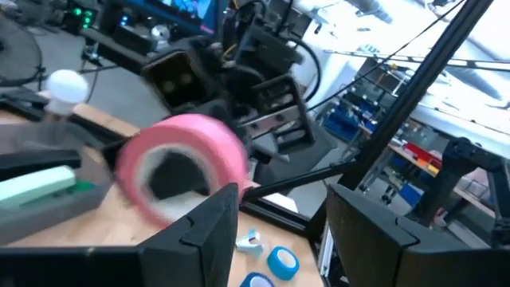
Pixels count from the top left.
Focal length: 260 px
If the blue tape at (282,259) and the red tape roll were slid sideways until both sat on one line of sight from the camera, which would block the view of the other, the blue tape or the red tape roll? The red tape roll.
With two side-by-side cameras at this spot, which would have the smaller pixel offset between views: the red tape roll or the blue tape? The blue tape.
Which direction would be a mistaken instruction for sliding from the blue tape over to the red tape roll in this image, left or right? Right.
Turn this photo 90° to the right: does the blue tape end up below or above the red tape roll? Below.
